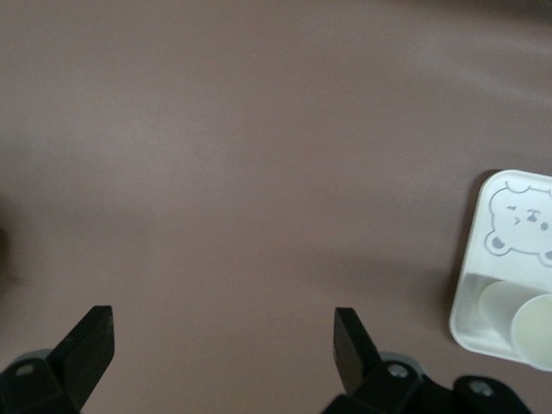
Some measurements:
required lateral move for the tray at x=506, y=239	right
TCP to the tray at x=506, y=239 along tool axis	28.0 cm
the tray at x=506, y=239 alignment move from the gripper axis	right by 31.9 cm and down by 2.7 cm
